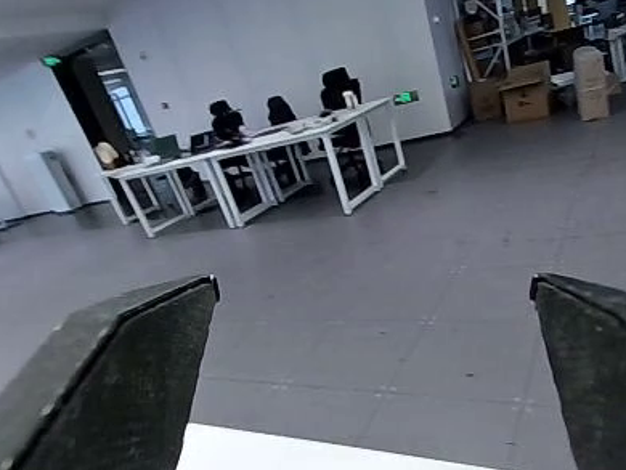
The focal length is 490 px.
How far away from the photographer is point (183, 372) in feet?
0.298

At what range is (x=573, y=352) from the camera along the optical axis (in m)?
0.078

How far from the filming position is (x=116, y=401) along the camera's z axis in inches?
2.73

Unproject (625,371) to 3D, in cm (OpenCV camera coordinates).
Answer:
(4.3, 1.9, 6.1)

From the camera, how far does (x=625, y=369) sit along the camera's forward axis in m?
0.061

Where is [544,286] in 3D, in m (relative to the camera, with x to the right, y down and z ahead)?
(0.046, 0.010, 0.091)

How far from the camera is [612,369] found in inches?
2.55

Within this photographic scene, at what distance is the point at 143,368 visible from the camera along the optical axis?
0.252ft

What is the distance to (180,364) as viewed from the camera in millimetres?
89

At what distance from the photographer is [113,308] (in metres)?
0.077

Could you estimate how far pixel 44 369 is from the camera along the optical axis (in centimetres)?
6.6

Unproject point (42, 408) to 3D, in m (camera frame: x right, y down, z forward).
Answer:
(-0.031, 0.020, 0.060)
